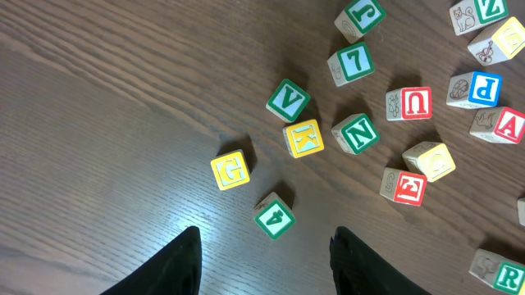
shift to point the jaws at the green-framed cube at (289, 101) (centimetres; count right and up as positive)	(2.3, 0.3)
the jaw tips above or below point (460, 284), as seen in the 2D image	above
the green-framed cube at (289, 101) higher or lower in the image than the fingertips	higher
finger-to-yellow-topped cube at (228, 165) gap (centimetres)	15.7
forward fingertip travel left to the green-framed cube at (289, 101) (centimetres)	17.0
